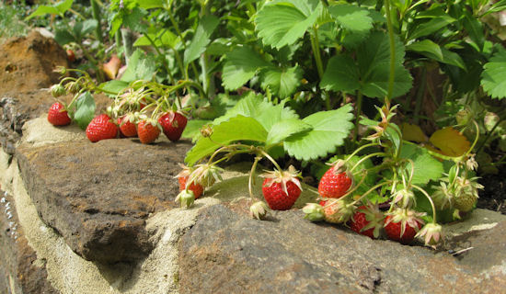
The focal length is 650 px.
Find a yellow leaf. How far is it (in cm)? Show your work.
Position in the image: (450, 141)
Edges: (431, 135), (468, 148)
Size in the image = √((468 - 431)² + (148 - 135)²) = 39 px
True size ≈ 3.2 cm
Distance from the camera = focal length · true size / size in the image = 650 · 3.2 / 39 = 53.3 cm
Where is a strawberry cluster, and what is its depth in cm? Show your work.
Position in the image: (125, 117)
Edges: (50, 109), (186, 122)
Size in the image = √((186 - 50)² + (122 - 109)²) = 137 px
True size ≈ 11.8 cm
Distance from the camera = focal length · true size / size in the image = 650 · 11.8 / 137 = 56.0 cm
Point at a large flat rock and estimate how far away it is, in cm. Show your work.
Position in the image: (102, 192)
Edges: (25, 185), (174, 196)
Size in the image = √((174 - 25)² + (196 - 185)²) = 149 px
True size ≈ 11.0 cm
Distance from the camera = focal length · true size / size in the image = 650 · 11.0 / 149 = 48.0 cm
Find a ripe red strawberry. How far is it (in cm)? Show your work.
Position in the image: (281, 188)
Edges: (272, 209), (291, 165)
Size in the image = √((291 - 272)² + (209 - 165)²) = 48 px
True size ≈ 3.1 cm
Distance from the camera = focal length · true size / size in the image = 650 · 3.1 / 48 = 42.0 cm
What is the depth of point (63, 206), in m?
0.455
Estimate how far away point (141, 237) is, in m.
0.435
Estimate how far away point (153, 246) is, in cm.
43.4
